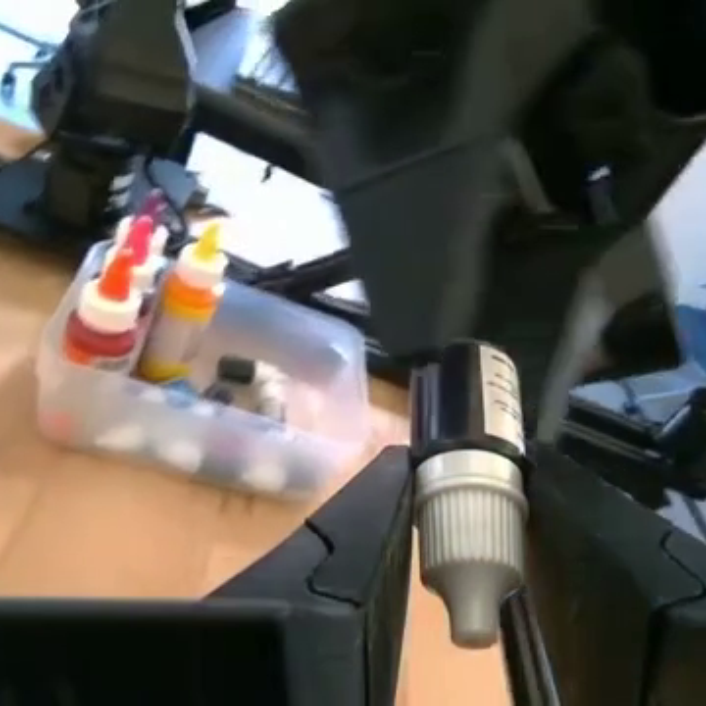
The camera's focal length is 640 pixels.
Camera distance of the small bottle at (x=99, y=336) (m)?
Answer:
0.315 m
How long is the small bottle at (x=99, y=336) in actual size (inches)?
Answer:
2.0 in
